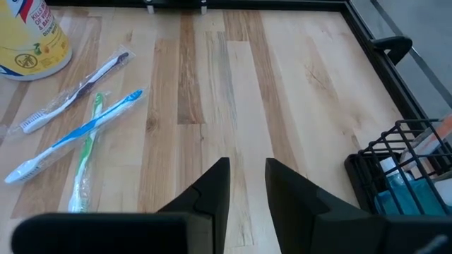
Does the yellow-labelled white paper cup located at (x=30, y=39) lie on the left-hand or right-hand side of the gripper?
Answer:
left
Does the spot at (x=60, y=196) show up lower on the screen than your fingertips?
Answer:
yes
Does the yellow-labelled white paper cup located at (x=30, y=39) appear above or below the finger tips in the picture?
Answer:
above
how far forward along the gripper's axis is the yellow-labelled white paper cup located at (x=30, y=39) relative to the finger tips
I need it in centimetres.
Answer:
23.1
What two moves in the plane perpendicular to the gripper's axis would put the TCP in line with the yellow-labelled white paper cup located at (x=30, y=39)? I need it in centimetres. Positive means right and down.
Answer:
-27.4, -6.0
